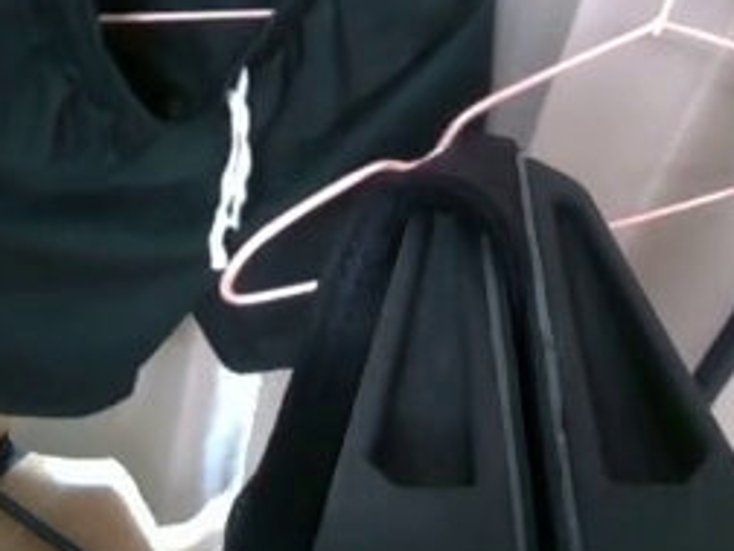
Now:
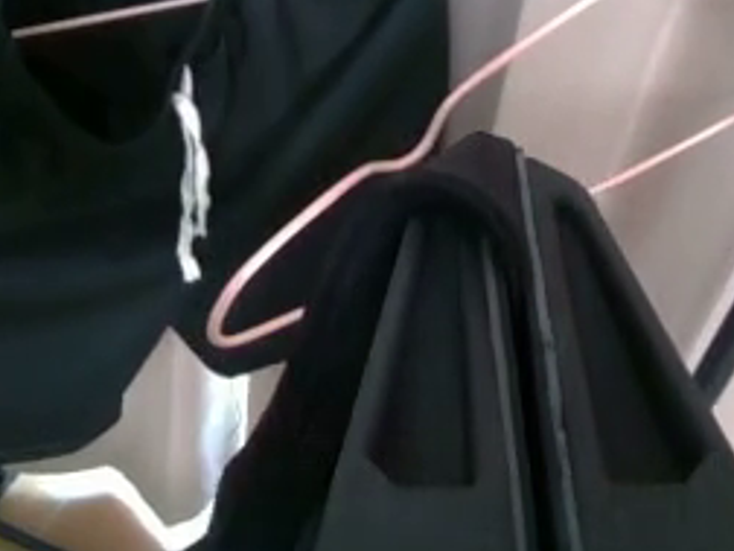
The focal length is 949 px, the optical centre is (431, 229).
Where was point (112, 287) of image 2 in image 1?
[146, 262]
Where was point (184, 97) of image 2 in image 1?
[239, 95]
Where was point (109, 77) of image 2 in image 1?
[177, 68]
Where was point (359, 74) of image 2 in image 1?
[401, 104]
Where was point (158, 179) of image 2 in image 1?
[203, 165]
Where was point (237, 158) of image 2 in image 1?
[278, 161]
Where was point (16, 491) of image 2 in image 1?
[22, 468]
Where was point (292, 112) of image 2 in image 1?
[335, 129]
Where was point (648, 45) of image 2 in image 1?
[671, 117]
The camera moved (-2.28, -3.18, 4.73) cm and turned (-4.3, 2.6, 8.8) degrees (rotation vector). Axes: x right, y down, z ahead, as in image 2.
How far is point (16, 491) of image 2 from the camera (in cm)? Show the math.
In image 1: (22, 468)
Lens distortion: small
Without the rotation = (22, 468) rotated by (4.3, -2.6, -8.8) degrees = (15, 460)
Parallax in y = 460 - 491 = -31 px
Pixels from centre = 460 - 229 = 231 px
Depth = (focal length * move down - pixels from centre * move ahead) / parallax = (949 * (-3.18) - 231 * 4.73) / (-31) = (-3017.82 - 1092.63) / (-31) = -4110.45 / (-31) = 132.6 cm
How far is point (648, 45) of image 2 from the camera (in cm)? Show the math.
In image 1: (671, 117)
Lens distortion: small
Without the rotation = (671, 117) rotated by (4.3, -2.6, -8.8) degrees = (603, 13)
Parallax in x = 603 - 648 = -45 px
Pixels from centre = 603 - 431 = 172 px
Depth = (focal length * move right - pixels from centre * move ahead) / parallax = (949 * (-2.28) - 172 * 4.73) / (-45) = (-2163.72 - 813.56) / (-45) = -2977.28 / (-45) = 66.2 cm
